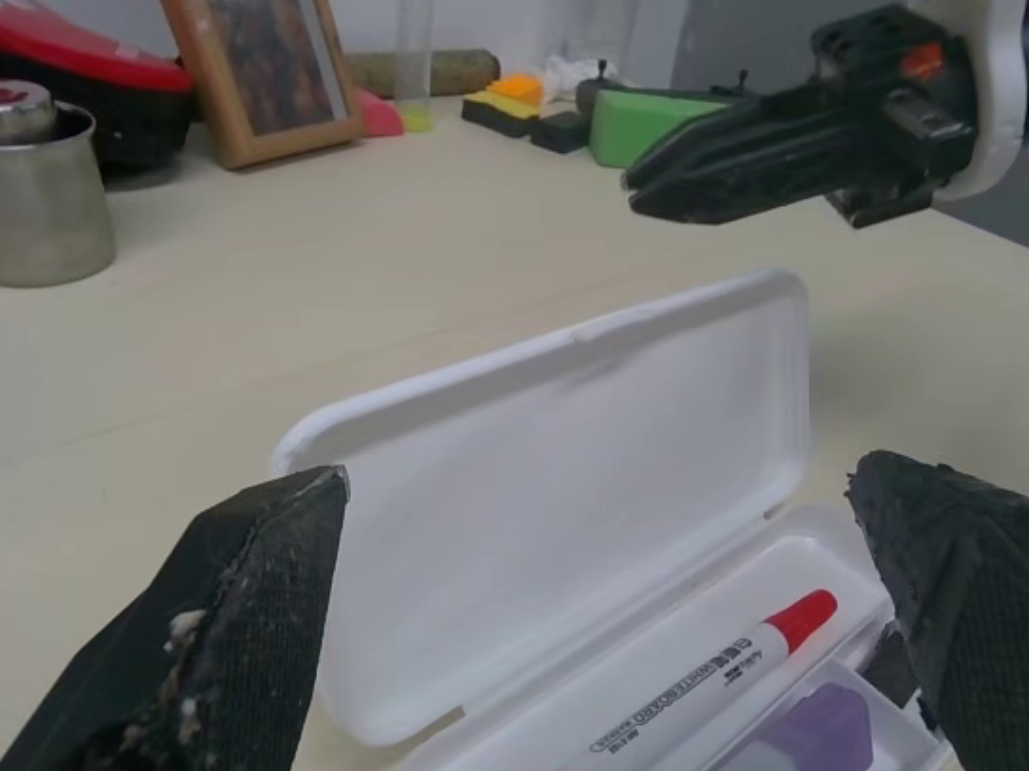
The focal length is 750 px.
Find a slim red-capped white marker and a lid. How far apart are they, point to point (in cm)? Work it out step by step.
Slim red-capped white marker: at (643, 739), depth ≈ 22.3 cm
Lid: at (546, 484), depth ≈ 22.5 cm
Offset across the image ≈ 8.2 cm
Depth offset = 22.5 − 22.3 = 0.2 cm
Straight-line distance = √(offset across the image² + depth offset²) = √(8.2² + 0.2²) = 8.2 cm
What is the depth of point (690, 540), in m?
0.282
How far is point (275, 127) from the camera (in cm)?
57.3
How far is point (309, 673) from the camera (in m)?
0.085
